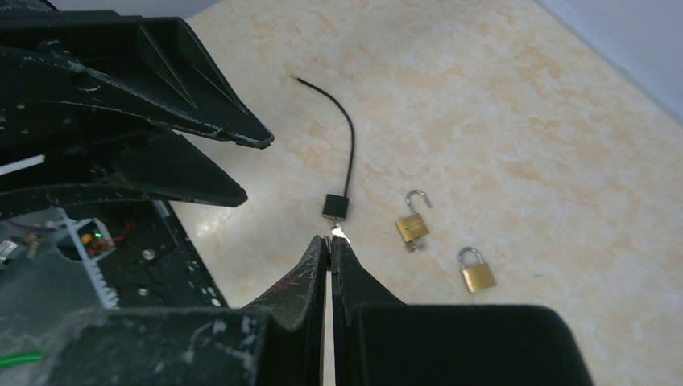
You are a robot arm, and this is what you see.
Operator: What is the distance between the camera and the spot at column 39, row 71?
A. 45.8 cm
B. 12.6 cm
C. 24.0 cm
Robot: B. 12.6 cm
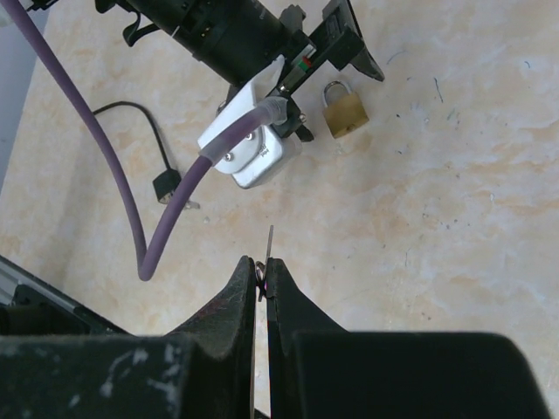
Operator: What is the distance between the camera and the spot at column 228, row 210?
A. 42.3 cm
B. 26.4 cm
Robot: A. 42.3 cm
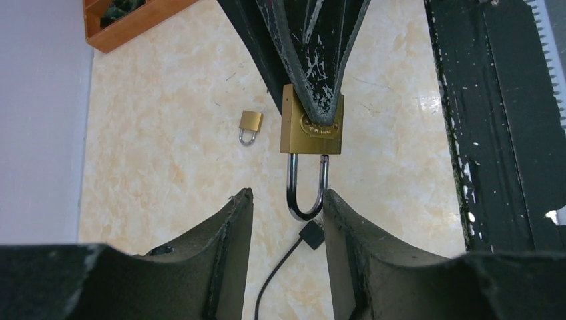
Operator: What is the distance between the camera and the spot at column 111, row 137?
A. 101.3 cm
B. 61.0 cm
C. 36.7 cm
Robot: B. 61.0 cm
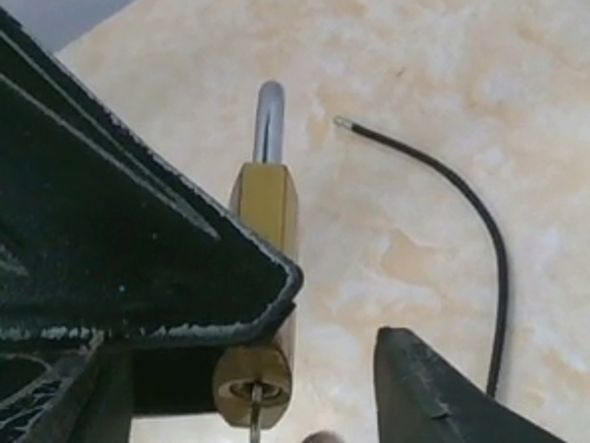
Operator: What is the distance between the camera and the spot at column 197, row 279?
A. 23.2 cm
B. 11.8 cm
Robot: B. 11.8 cm
